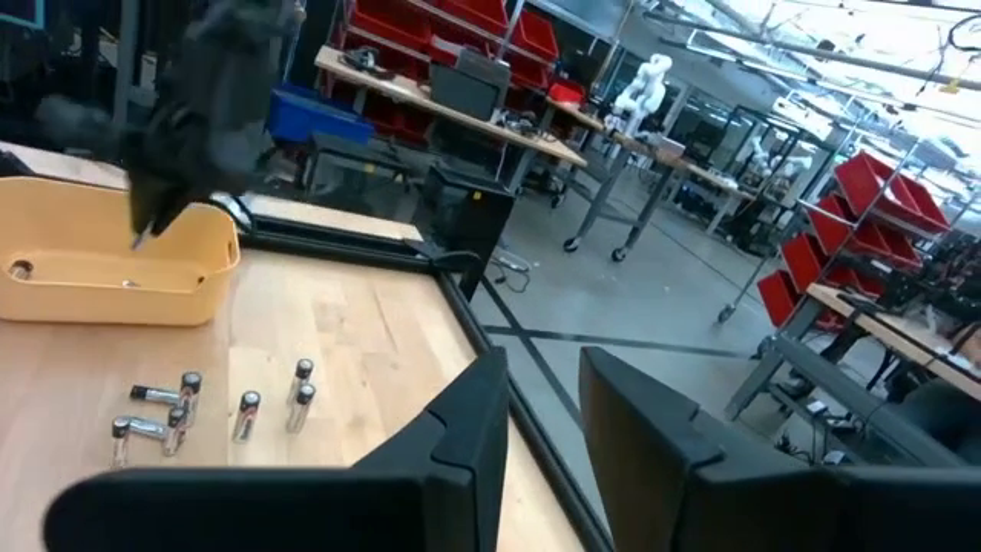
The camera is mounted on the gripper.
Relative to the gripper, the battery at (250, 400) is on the left.
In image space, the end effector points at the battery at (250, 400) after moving down.
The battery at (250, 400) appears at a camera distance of 388 mm.
